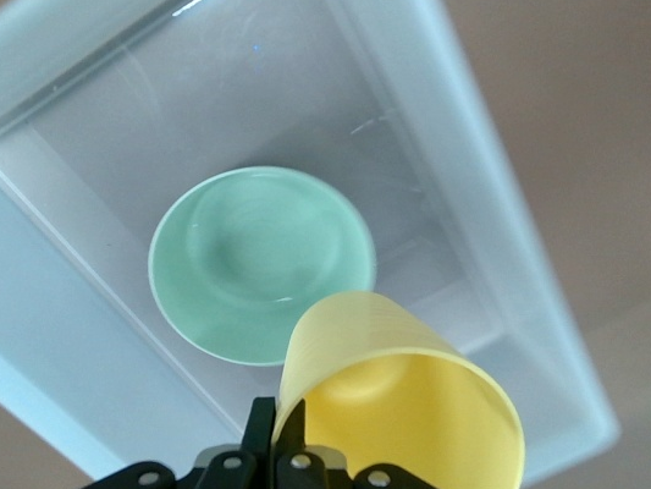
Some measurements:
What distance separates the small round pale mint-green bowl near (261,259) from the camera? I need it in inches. 11.7 inches
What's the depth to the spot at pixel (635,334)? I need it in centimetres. 36.9 centimetres
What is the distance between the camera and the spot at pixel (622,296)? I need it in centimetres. 35.2 centimetres
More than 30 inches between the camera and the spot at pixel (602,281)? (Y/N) N
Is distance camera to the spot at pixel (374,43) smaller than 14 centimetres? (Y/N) N
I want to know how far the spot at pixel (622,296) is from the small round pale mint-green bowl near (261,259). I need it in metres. 0.265 metres
